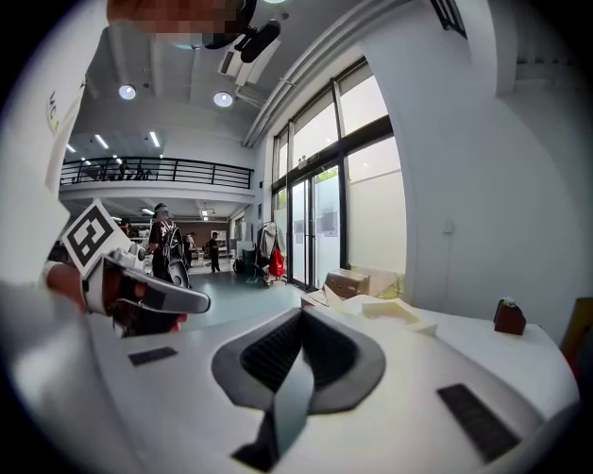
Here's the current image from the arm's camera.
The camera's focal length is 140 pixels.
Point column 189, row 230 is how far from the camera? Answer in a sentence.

From the viewpoint of this photo, point column 189, row 230 is 5.06 m away.

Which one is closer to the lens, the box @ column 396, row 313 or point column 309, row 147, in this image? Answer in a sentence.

Between the box @ column 396, row 313 and point column 309, row 147, the one closer to the camera is the box @ column 396, row 313.

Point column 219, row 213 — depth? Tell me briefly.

Point column 219, row 213 is at a depth of 5.32 m.

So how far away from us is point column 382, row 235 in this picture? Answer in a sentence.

From the lens, point column 382, row 235 is about 1.61 m away.

